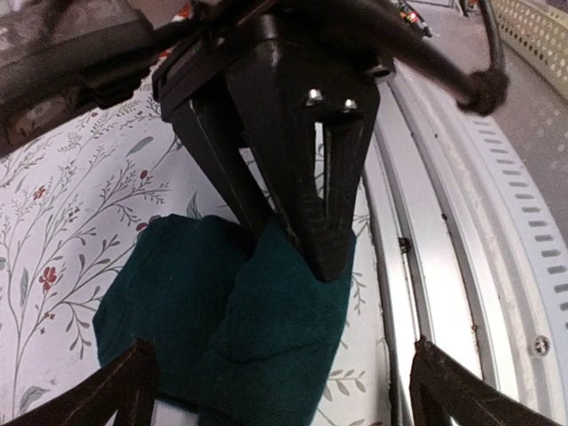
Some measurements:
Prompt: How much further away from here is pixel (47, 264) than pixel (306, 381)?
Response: approximately 2.5 inches

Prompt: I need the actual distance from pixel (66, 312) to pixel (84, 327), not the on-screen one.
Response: approximately 0.7 inches

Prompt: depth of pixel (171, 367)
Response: approximately 4.1 inches

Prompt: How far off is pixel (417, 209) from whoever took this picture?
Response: approximately 6.1 inches

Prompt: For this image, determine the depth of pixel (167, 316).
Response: approximately 4.6 inches

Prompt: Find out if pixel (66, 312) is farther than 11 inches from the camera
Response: no

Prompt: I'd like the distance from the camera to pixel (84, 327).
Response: approximately 4.8 inches

